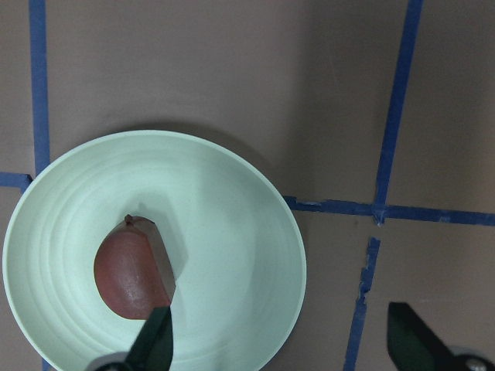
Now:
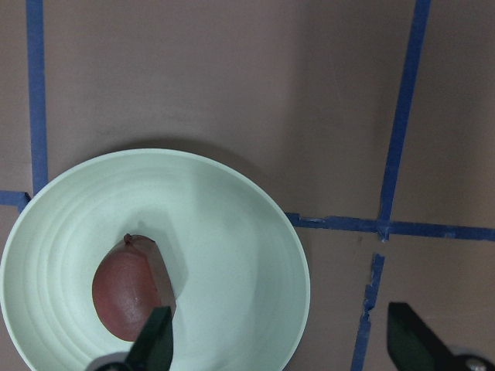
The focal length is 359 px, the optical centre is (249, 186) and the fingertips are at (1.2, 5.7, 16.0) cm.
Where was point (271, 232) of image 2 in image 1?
[269, 215]
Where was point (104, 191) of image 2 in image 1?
[104, 172]
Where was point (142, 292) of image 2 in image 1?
[143, 271]
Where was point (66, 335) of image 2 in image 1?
[67, 315]
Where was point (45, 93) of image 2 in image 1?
[47, 76]
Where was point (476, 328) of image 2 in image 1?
[471, 311]
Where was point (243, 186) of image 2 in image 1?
[242, 169]
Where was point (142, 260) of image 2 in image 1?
[143, 239]
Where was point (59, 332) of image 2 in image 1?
[60, 311]
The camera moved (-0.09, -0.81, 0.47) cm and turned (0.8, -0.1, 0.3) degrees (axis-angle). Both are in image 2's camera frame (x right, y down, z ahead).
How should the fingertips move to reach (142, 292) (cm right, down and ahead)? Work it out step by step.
Match in image 1: (143, 271)
Lens distortion: small
Without the rotation = (143, 271) rotated by (-0.8, 0.1, -0.3) degrees = (144, 277)
Disparity in y = 277 - 292 = -15 px
Pixels from centre = 277 - 186 = 91 px
Depth = (focal length * move down - pixels from centre * move ahead) / disparity = (359 * (-0.81) - 91 * 0.47) / (-15) = (-290.79 - 42.77) / (-15) = -333.56 / (-15) = 22.2 cm
Right of the camera = (x - centre x) * depth / focal length = (142 - 249) * 22.2 / 359 = -6.6 cm
Down from the camera = (y - centre y) * depth / focal length = (292 - 186) * 22.2 / 359 = 6.6 cm
Offset = (right, down, depth) - fingertips = (-6.6, 6.6, 22.2) - (1.2, 5.7, 16.0) = (-7.8, 0.9, 6.2) cm
If I closed now, would that point be between the fingertips? no
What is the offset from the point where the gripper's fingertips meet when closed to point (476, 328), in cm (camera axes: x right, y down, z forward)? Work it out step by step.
Match in image 1: (471, 311)
Lens distortion: small, but the parallax is too slight for a reliable depth
Depth: about 28.7 cm
Right of the camera = (x - centre x) * depth / focal length = (476 - 249) * 28.7 / 359 = 18.1 cm
Down from the camera = (y - centre y) * depth / focal length = (328 - 186) * 28.7 / 359 = 11.4 cm
Offset = (right, down, depth) - fingertips = (18.1, 11.4, 28.7) - (1.2, 5.7, 16.0) = (16.9, 5.7, 12.7) cm
If I closed now, would that point be between the fingertips? no
